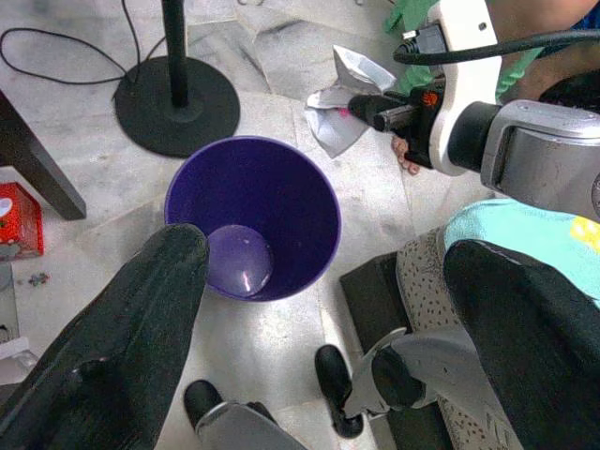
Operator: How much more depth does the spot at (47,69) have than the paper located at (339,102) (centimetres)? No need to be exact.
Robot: 52
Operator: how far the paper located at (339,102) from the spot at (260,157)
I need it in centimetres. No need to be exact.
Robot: 34
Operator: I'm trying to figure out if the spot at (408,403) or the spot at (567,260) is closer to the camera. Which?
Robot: spot at (408,403)
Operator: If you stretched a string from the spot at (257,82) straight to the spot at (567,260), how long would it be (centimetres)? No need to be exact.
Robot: 81
